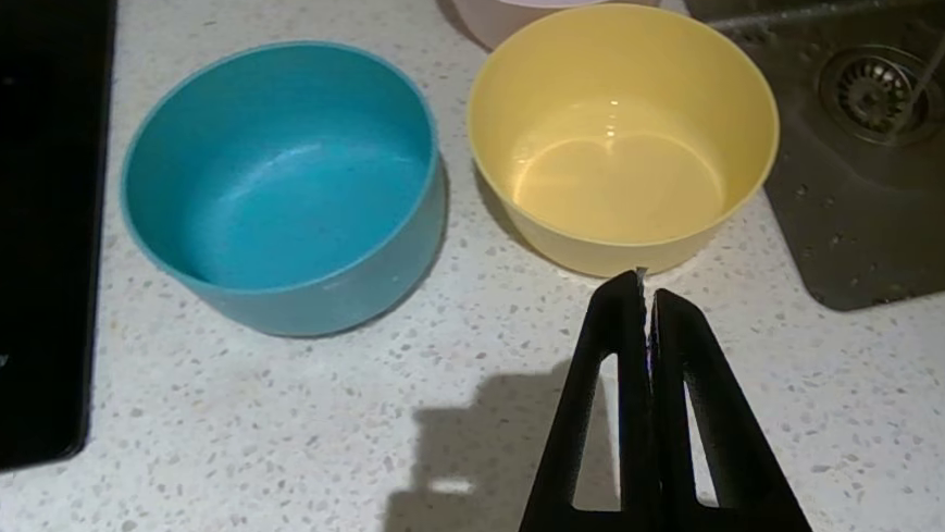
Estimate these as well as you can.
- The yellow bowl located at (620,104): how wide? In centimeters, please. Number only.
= 11.9
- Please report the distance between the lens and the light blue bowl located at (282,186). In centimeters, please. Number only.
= 31.3
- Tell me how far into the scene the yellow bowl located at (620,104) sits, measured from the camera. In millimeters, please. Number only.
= 336
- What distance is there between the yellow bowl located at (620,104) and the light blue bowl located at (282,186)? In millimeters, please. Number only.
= 159
